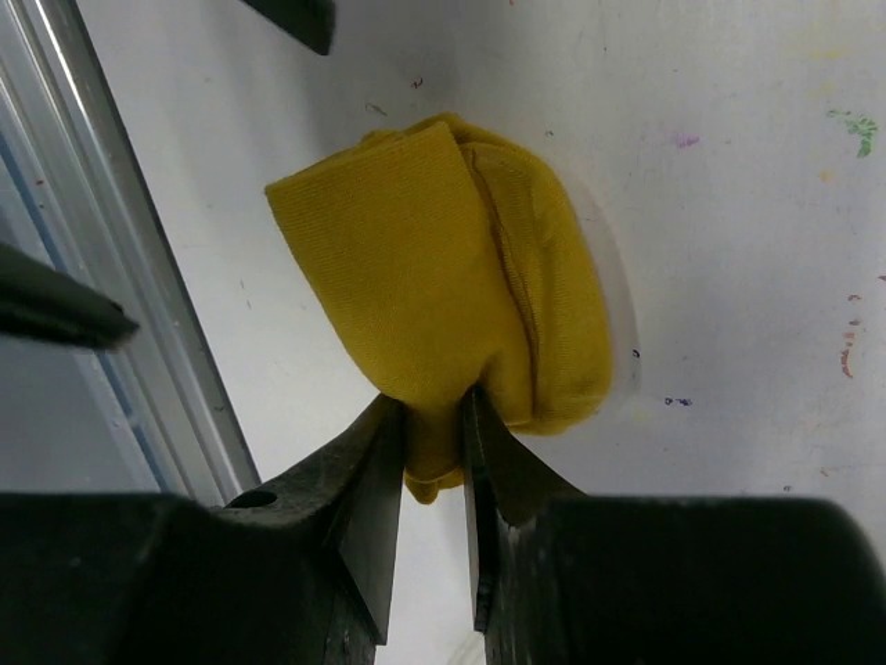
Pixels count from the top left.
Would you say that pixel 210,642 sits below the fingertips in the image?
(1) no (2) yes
(2) yes
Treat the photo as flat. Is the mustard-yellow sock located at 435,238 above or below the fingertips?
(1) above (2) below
(1) above
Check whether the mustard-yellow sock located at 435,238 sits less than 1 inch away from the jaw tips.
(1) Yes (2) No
(2) No
